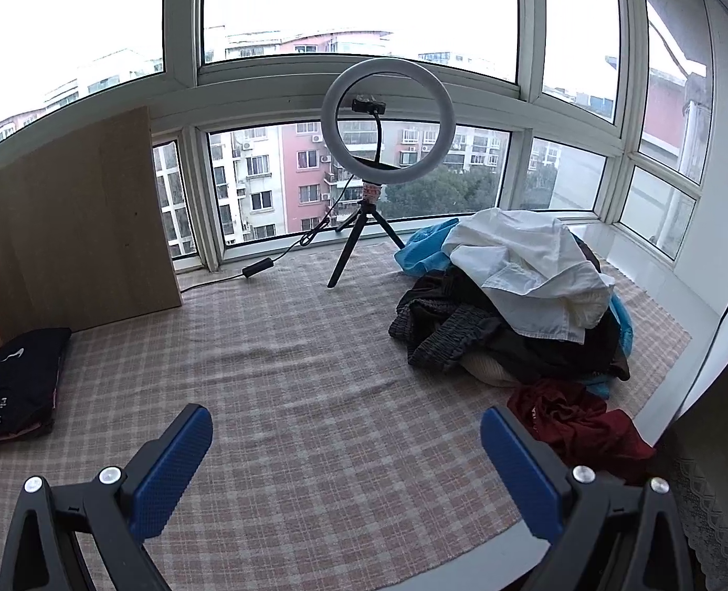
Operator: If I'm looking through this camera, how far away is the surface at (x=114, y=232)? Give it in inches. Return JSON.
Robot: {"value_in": 17.7}
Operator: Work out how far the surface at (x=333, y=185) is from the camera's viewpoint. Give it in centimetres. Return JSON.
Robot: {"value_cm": 72.1}
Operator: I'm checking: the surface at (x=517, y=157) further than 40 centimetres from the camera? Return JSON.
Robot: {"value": true}
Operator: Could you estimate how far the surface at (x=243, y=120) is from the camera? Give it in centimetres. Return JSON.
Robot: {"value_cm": 51.8}
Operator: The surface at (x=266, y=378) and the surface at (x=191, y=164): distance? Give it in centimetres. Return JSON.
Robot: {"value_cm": 42.8}
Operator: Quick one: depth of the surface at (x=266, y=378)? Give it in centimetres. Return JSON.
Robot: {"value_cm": 43.0}
